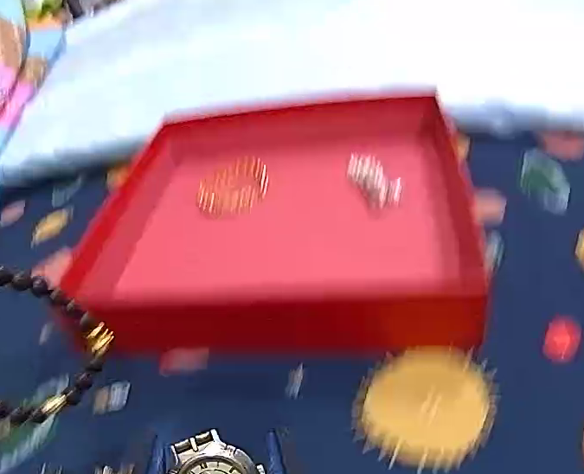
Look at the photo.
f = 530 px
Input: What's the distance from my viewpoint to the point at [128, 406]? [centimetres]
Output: 27.4 centimetres.
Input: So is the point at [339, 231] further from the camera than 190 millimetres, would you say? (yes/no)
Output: Yes.
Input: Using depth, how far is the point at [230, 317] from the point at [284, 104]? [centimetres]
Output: 23.6 centimetres.
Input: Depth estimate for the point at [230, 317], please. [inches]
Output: 10.6 inches.
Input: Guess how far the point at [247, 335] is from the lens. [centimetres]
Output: 27.8 centimetres.
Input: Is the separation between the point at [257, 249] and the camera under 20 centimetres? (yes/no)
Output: No.
